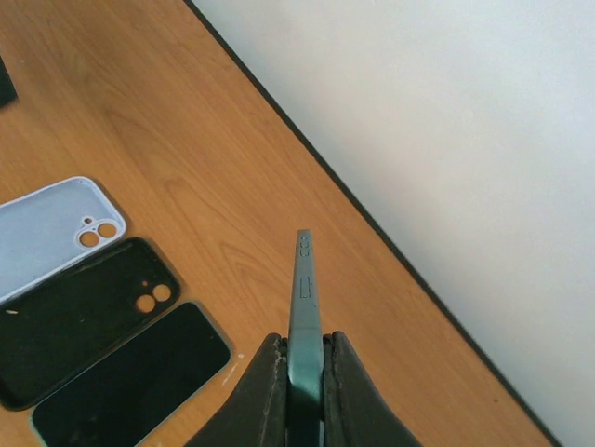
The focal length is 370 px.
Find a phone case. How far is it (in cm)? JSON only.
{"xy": [44, 223], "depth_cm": 32.0}
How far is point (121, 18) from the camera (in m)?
0.475
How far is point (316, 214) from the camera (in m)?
0.478
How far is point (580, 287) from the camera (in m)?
0.403
